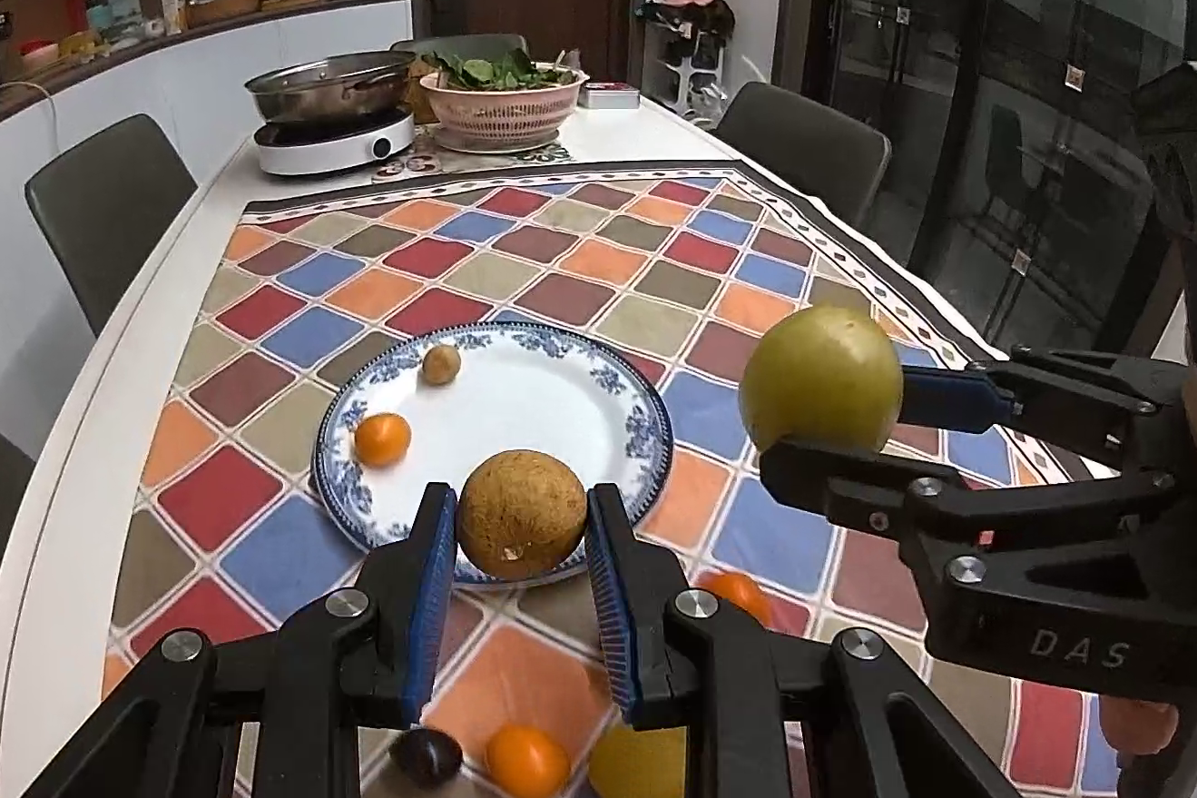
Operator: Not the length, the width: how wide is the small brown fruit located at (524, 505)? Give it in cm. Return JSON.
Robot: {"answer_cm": 2.6}
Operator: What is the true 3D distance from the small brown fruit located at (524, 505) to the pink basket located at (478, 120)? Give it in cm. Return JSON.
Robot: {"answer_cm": 71.1}
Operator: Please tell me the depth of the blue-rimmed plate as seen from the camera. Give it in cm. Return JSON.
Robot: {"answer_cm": 38.1}
